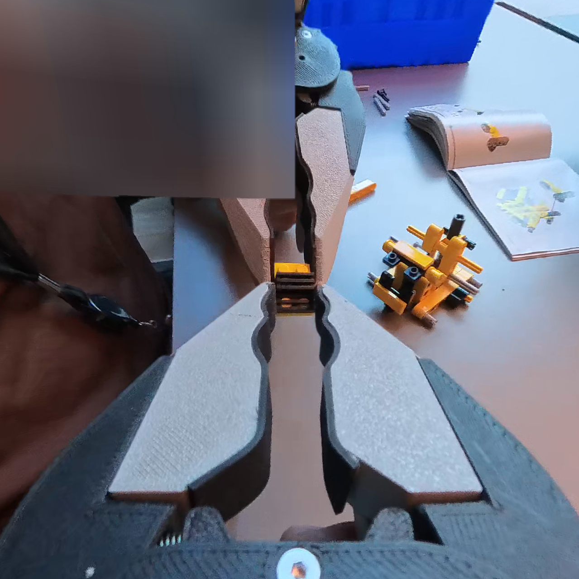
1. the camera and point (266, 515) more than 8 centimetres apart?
yep
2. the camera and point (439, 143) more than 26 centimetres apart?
yep
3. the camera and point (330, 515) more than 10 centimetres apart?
yep
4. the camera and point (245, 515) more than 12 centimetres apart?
yep
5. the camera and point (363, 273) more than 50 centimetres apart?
nope
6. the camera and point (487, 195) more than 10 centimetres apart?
yep
